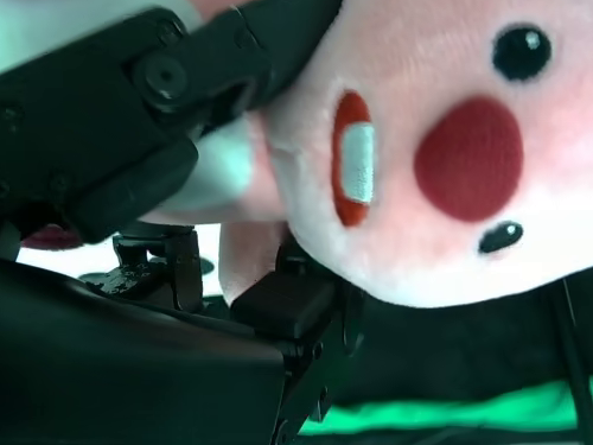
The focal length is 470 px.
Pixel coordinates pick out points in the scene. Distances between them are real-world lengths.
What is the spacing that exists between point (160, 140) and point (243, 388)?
0.137 feet

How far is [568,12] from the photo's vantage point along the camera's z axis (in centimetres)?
7.4

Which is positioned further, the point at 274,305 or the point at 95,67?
the point at 274,305

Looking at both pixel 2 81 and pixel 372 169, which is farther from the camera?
pixel 372 169

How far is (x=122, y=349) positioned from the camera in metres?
0.062

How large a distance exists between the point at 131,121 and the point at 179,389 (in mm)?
39

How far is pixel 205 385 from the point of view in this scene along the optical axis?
7.1cm

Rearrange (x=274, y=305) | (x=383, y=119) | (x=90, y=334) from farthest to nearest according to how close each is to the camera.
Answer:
(x=274, y=305)
(x=383, y=119)
(x=90, y=334)

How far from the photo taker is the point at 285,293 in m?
0.111

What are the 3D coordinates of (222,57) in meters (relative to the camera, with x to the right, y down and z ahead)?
(-0.011, -0.025, 0.072)

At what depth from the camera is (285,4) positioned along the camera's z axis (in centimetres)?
7.7

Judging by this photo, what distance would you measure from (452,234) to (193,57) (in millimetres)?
54

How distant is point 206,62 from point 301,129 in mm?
23

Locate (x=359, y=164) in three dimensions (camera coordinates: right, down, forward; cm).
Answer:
(1.2, -1.1, 8.7)

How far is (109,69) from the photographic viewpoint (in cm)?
6.5

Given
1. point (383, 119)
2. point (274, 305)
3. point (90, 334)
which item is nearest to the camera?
point (90, 334)

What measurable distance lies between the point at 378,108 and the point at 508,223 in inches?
1.22

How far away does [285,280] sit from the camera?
4.49 inches

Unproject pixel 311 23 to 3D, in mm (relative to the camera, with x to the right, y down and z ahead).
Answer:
(3, -34, 81)

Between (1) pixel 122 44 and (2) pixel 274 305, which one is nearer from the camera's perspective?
(1) pixel 122 44

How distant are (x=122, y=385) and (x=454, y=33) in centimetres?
7.4

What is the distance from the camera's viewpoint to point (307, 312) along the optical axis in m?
0.106

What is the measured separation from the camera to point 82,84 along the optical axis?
0.064 meters
